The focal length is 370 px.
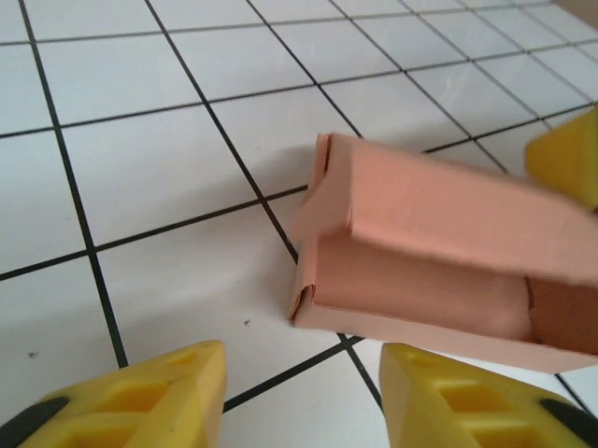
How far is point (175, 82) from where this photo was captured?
0.932 ft

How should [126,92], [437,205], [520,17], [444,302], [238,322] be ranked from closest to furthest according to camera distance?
[437,205]
[238,322]
[444,302]
[126,92]
[520,17]

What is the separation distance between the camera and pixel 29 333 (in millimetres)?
164

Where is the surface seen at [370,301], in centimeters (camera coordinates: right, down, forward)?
(4.1, 4.2, 20.6)

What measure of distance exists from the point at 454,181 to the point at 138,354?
15.1cm

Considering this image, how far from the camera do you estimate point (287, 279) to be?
20.4 cm

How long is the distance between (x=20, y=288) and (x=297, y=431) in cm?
14.6

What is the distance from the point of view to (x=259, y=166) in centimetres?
24.9

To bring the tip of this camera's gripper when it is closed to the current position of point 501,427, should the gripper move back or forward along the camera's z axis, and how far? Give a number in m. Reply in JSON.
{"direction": "back", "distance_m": 0.035}

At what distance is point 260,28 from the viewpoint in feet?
1.163

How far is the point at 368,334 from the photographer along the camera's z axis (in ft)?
0.617

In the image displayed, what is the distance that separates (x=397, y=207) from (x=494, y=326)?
0.145m

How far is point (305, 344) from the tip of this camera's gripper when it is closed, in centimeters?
9.5

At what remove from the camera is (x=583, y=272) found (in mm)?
118

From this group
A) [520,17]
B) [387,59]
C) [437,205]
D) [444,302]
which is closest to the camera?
[437,205]

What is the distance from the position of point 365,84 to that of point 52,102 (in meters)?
0.247

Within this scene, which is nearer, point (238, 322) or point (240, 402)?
point (240, 402)

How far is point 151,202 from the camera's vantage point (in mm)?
217

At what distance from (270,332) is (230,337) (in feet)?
0.065

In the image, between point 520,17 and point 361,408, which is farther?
point 520,17

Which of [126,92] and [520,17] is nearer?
[126,92]

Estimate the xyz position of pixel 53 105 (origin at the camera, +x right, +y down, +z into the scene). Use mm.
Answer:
(-164, -81, 247)

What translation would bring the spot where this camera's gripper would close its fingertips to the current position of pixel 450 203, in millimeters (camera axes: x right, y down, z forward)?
(47, -41, 22)

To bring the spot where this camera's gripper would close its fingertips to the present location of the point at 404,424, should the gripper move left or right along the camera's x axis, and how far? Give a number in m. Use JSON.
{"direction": "right", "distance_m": 0.020}

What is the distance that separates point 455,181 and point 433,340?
9.9 centimetres

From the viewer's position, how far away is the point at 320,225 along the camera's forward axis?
12.7 centimetres

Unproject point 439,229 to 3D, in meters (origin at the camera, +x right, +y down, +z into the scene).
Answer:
(0.043, 0.001, 0.112)
